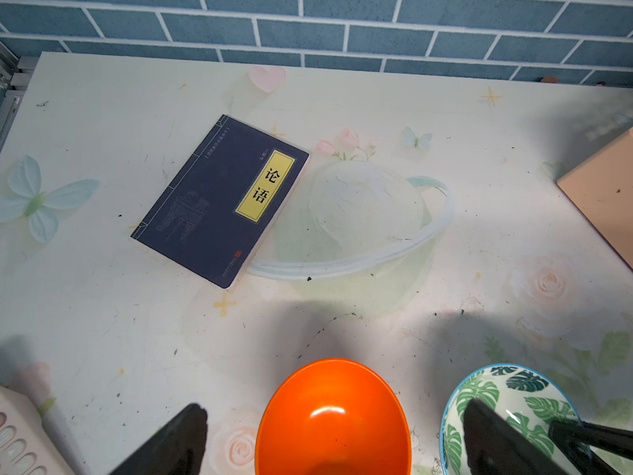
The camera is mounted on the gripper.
Not the length, the width: how wide is the dark blue book at pixel (205,223)? About 0.129 metres.
Please estimate how far the glossy orange bowl at pixel (332,424) lies from the dark blue book at pixel (205,223). About 0.235 metres.
What's farther from the viewpoint: the glossy orange bowl at pixel (332,424) or the dark blue book at pixel (205,223)? The dark blue book.
